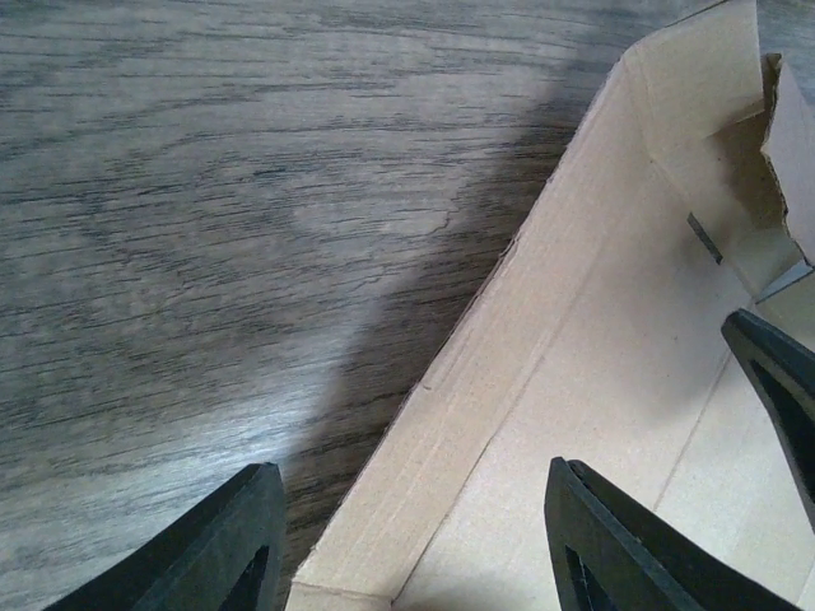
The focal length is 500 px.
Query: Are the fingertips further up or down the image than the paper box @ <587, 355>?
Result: Down
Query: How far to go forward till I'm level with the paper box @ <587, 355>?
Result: 0.082 m
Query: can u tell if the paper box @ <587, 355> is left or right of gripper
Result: Right
